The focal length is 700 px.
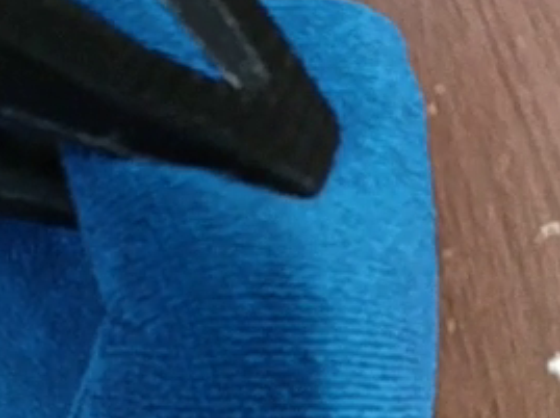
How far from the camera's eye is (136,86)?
2.90 inches

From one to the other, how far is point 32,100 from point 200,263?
26 mm

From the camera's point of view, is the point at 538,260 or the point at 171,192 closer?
the point at 171,192

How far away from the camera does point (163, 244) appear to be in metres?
0.080

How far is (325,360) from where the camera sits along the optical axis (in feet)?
0.252

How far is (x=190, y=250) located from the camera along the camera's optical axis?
0.080 metres

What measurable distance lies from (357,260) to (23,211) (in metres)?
0.047

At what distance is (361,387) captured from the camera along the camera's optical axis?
0.253ft

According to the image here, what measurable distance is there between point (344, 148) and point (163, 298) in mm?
32

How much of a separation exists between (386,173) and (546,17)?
0.058 meters

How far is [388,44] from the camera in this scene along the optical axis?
0.342 ft

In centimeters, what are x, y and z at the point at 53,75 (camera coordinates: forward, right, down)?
(6.9, -2.3, -1.4)

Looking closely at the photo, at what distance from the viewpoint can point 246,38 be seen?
0.291ft

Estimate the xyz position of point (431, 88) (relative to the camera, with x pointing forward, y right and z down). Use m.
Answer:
(0.130, 0.029, -0.023)

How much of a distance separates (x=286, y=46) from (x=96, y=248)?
37 mm

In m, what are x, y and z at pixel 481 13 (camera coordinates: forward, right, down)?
(0.130, 0.040, -0.038)

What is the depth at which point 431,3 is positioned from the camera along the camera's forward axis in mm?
135

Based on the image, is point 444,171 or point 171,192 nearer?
point 171,192

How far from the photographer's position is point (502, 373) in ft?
0.364

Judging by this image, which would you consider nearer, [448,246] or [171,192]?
[171,192]
